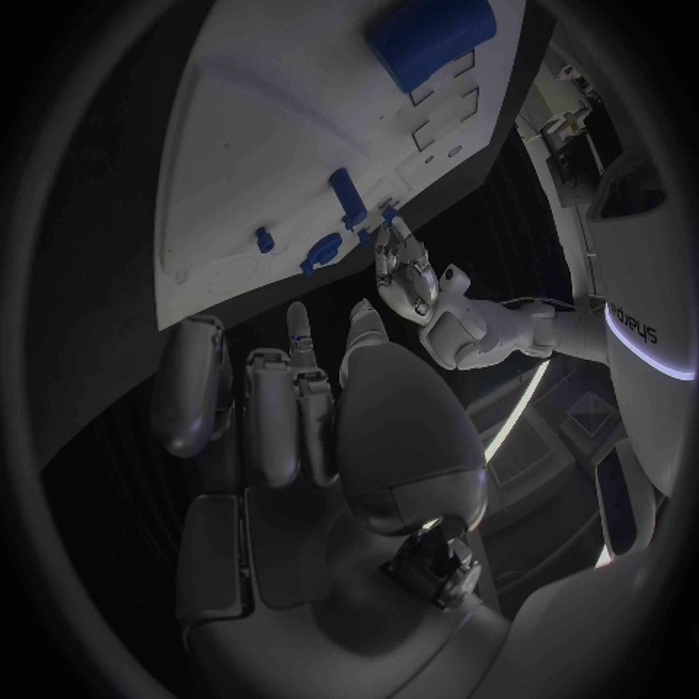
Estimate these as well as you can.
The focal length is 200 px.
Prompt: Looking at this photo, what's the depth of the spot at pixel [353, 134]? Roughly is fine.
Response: About 0.13 metres.

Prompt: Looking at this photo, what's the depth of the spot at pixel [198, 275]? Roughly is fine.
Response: About 0.17 metres.

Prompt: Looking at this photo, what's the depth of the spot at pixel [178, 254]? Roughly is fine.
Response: About 0.10 metres.

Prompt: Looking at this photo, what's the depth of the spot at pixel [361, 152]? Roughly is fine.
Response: About 0.14 metres.

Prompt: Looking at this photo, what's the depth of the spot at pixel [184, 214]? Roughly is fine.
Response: About 0.08 metres.

